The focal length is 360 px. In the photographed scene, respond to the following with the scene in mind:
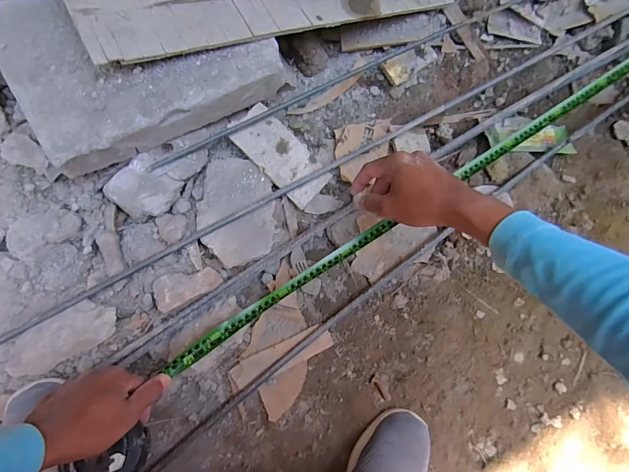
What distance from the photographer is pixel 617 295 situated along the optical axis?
274 millimetres

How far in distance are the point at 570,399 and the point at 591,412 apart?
34 millimetres

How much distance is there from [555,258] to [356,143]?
13.50 inches

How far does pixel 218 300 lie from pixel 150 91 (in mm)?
280

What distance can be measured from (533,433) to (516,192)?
0.376m

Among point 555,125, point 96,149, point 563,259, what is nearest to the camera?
point 563,259

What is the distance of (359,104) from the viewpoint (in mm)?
606

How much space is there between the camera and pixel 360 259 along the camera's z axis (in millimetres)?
552

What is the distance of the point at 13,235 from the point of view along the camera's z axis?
426mm

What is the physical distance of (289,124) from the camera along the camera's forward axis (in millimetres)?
575

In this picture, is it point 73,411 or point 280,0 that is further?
point 280,0

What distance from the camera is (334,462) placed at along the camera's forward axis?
51.4 centimetres

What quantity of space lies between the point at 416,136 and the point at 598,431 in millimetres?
546

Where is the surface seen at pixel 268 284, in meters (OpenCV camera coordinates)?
(-0.068, 0.070, 0.513)

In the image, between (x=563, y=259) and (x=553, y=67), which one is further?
(x=553, y=67)

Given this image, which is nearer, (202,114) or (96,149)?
(96,149)

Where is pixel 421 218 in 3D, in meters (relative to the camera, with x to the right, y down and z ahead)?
(0.109, -0.018, 0.384)

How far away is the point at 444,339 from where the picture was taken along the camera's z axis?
1.899 feet

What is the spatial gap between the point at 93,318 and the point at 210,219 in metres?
0.199

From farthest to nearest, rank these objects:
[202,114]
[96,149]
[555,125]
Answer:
[555,125] → [202,114] → [96,149]

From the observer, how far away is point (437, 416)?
56.3 cm

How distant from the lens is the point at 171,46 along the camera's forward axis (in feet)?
1.317

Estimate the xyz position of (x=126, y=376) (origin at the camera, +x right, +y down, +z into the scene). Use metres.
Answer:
(-0.208, 0.155, 0.378)
